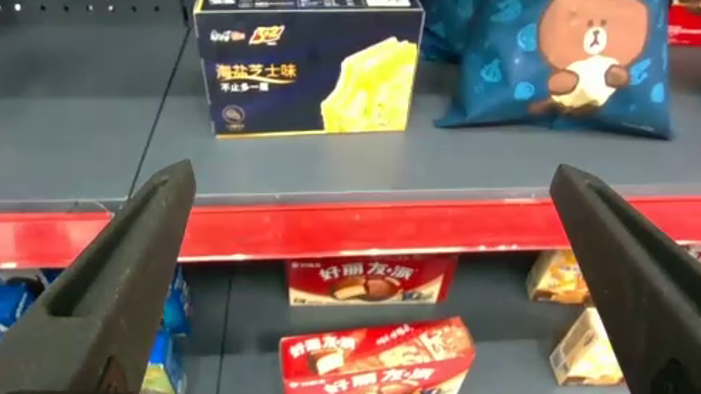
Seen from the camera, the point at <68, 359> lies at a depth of 6.7 centimeters.
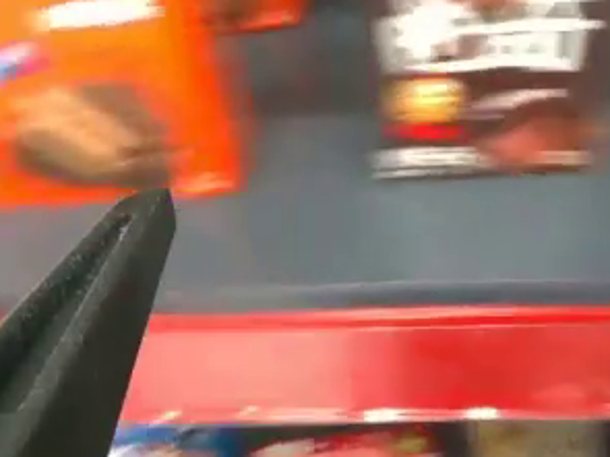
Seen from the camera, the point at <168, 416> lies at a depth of 26.3 centimeters.
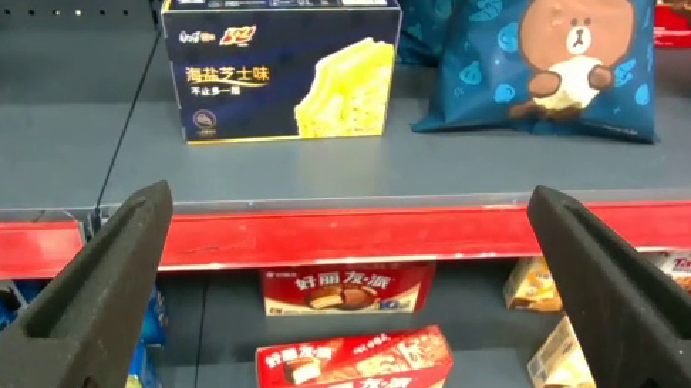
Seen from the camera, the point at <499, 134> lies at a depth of 41.2 centimeters.
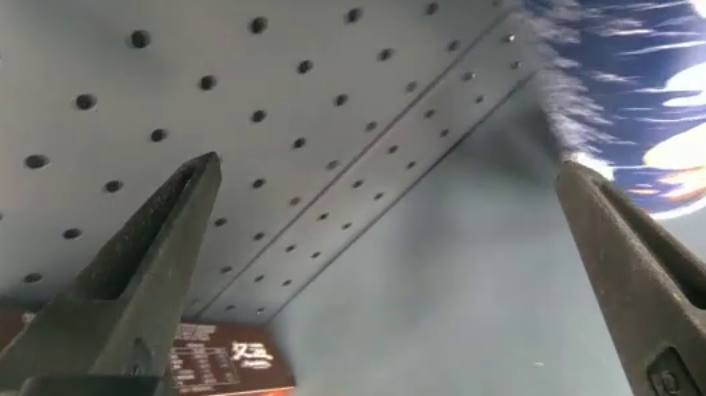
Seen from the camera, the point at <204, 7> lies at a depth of 12.5 centimeters.
